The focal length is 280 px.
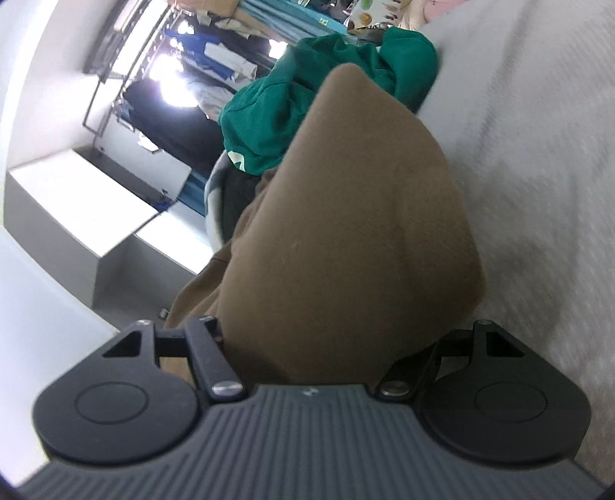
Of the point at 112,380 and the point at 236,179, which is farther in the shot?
the point at 236,179

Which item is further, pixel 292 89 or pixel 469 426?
pixel 292 89

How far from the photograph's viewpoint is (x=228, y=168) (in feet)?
1.76

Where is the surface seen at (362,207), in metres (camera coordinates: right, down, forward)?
(0.013, -0.007, 0.071)

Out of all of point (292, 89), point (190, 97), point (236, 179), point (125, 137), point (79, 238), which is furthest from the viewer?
point (125, 137)

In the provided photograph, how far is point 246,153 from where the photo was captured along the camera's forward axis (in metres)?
0.42

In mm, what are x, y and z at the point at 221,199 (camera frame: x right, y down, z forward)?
(-175, -71, 531)

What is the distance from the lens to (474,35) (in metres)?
0.25

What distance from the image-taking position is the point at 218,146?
1474mm

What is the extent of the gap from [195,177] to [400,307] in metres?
2.56

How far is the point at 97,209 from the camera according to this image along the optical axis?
1504 mm

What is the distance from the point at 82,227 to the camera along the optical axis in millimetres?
1304

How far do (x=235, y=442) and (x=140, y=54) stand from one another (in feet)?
7.55

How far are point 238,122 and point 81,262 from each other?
1566 millimetres

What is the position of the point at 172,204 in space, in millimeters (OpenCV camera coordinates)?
(-1167, -268, 2194)

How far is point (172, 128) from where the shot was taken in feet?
4.35

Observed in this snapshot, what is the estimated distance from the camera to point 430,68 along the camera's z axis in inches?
12.01

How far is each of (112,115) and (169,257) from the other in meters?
1.62

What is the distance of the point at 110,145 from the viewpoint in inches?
83.83

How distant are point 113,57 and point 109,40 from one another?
25.4cm

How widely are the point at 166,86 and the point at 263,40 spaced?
64.0 centimetres

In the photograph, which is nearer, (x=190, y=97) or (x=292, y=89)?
(x=292, y=89)

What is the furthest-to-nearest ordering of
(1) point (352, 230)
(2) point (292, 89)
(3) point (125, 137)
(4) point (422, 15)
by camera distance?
(3) point (125, 137)
(4) point (422, 15)
(2) point (292, 89)
(1) point (352, 230)
